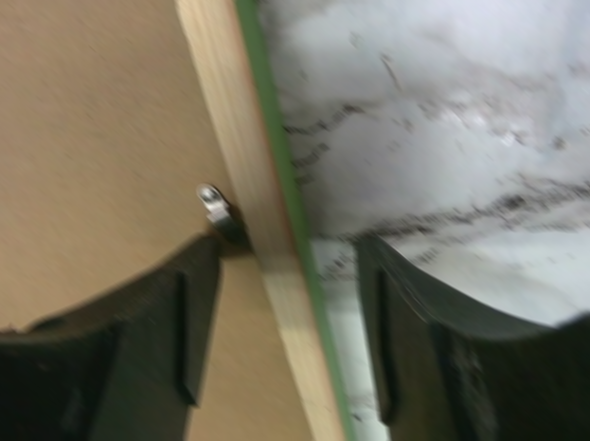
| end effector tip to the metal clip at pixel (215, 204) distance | 3.0 centimetres. |
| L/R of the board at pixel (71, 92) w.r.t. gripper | Left. |
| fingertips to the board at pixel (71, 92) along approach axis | 3.1 centimetres. |
